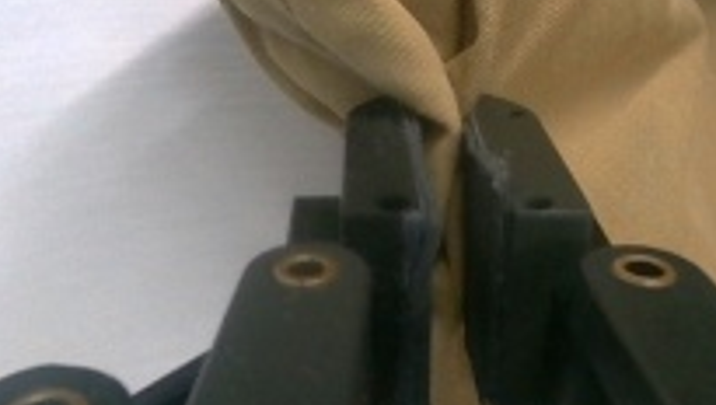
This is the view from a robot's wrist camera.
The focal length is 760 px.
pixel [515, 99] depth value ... 12 centimeters
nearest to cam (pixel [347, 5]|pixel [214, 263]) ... pixel [347, 5]
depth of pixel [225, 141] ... 15 centimeters
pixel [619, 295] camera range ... 7 centimeters
